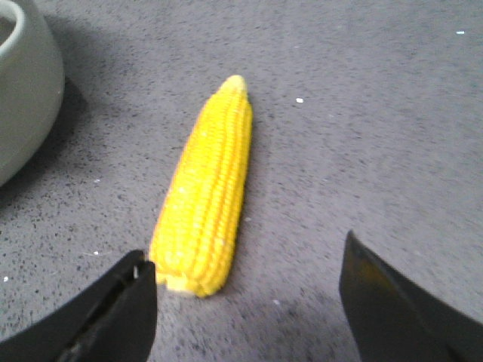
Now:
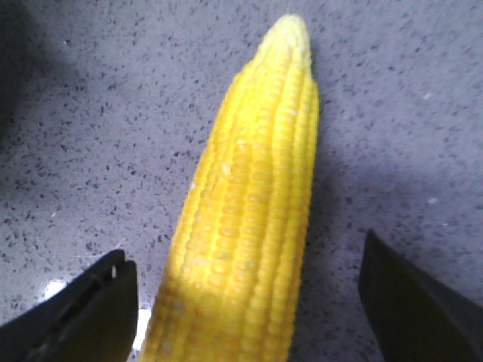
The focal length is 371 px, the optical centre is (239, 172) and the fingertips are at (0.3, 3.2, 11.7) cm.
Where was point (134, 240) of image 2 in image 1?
[148, 192]
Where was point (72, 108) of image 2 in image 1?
[110, 126]
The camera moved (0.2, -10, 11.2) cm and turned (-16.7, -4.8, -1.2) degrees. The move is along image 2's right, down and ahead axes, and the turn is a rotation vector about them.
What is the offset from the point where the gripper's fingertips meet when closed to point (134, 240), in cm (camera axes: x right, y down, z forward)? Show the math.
In image 1: (148, 192)
Lens distortion: small
With the camera's turn undone = (148, 192) rotated by (16.7, 4.8, 1.2) degrees = (179, 81)
Disparity in y = 81 - 240 = -159 px
Pixels from centre = 81 - 172 = -91 px
Depth = (focal length * move down - pixels from centre * move ahead) / disparity = (371 * (-10) - (-91) * 11.2) / (-159) = (-3710 - (-1019.2)) / (-159) = -2690.8 / (-159) = 16.9 cm
Right of the camera = (x - centre x) * depth / focal length = (134 - 239) * 16.9 / 371 = -4.8 cm
Down from the camera = (y - centre y) * depth / focal length = (240 - 172) * 16.9 / 371 = 3.1 cm
Offset = (right, down, depth) - fingertips = (-4.8, 3.1, 16.9) - (0.3, 3.2, 11.7) = (-5.1, -0.1, 5.2) cm
Between the fingers? no
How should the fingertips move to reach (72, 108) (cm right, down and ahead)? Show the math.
In image 1: (110, 126)
Lens distortion: small
With the camera's turn undone = (110, 126) rotated by (16.7, 4.8, 1.2) degrees = (137, 9)
Disparity in y = 9 - 108 = -99 px
Pixels from centre = 9 - 172 = -163 px
Depth = (focal length * move down - pixels from centre * move ahead) / disparity = (371 * (-10) - (-163) * 11.2) / (-99) = (-3710 - (-1825.6)) / (-99) = -1884.4 / (-99) = 19.0 cm
Right of the camera ~ -8.4 cm
Down from the camera ~ -3.2 cm
Offset = (right, down, depth) - fingertips = (-8.4, -3.2, 19.0) - (0.3, 3.2, 11.7) = (-8.7, -6.4, 7.3) cm
Between the fingers? no
